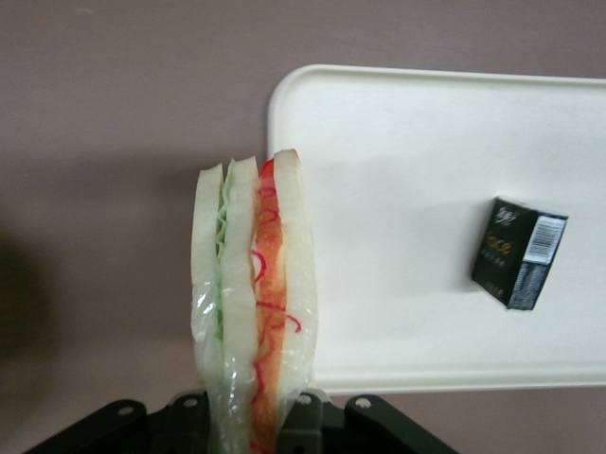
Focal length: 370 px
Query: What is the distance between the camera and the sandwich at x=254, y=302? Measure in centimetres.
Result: 12.6 cm
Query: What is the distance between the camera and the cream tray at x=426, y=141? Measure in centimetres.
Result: 28.3 cm
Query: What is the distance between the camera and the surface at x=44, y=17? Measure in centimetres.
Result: 24.2 cm
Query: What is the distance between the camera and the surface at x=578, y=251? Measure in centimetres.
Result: 31.9 cm
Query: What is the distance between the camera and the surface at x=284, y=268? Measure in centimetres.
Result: 13.1 cm
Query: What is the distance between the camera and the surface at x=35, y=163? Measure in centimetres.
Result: 26.5 cm
